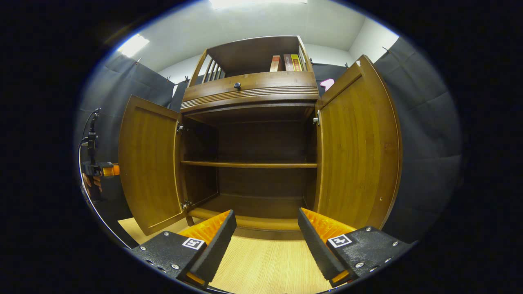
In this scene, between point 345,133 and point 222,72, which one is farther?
point 222,72

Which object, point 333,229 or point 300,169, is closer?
point 333,229

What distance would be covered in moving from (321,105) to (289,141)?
1.442ft

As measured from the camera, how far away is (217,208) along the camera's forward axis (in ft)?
2.058

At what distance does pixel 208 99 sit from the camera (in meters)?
0.469

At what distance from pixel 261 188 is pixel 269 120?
49.5 cm

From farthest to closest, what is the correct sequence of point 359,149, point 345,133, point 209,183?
point 209,183
point 345,133
point 359,149

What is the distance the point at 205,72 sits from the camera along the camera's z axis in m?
0.647

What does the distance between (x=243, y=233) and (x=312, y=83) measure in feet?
2.694

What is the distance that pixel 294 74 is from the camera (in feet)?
1.362

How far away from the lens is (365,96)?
14.5cm

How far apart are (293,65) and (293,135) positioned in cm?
47.2

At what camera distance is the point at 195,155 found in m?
0.620

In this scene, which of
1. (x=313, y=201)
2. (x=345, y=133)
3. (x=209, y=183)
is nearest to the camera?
(x=345, y=133)

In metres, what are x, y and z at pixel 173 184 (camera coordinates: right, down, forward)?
(-0.388, 0.170, 0.452)

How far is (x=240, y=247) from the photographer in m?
0.412

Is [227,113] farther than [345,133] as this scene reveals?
Yes

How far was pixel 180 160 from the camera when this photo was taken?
50.3 cm

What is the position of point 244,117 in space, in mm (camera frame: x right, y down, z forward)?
(-87, -182, 632)

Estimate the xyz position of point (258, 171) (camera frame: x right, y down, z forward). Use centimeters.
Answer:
(-2.3, 15.7, 82.9)

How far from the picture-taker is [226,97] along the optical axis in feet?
1.493

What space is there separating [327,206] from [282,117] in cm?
48.5

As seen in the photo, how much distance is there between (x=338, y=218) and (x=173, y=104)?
1637 mm
